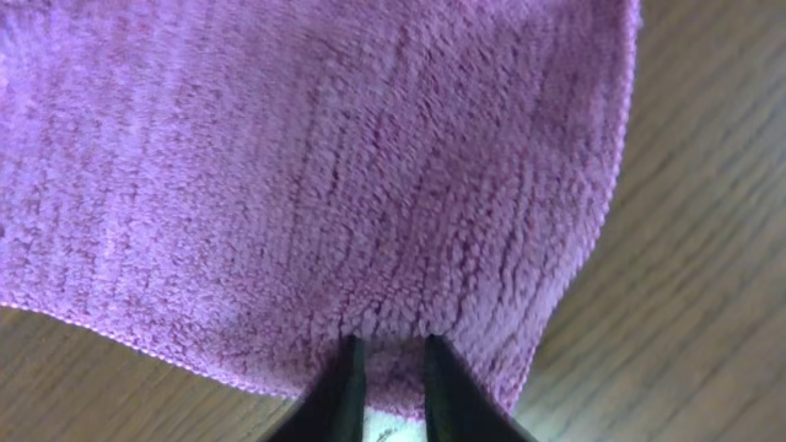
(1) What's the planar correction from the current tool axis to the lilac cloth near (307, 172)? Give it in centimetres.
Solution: Left by 2.0 centimetres; up by 4.0 centimetres.
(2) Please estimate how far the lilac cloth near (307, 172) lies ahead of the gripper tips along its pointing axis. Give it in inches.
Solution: 0.9 inches.
